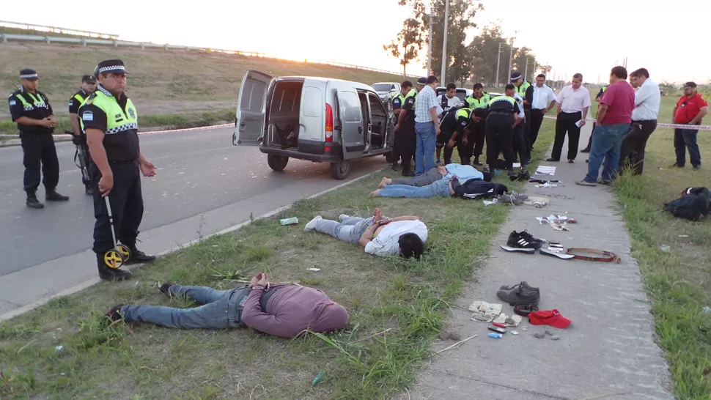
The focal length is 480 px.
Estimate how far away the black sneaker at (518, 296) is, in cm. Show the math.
Edge pixels: (497, 296), (539, 294)
True size parallel to the image plane ≈ 35.6 cm
Size in the image = √((539 − 497)² + (296 − 294)²) = 42 px
Depth = focal length × true size / size in the image = 480 × 35.6 / 42 = 406.9 cm
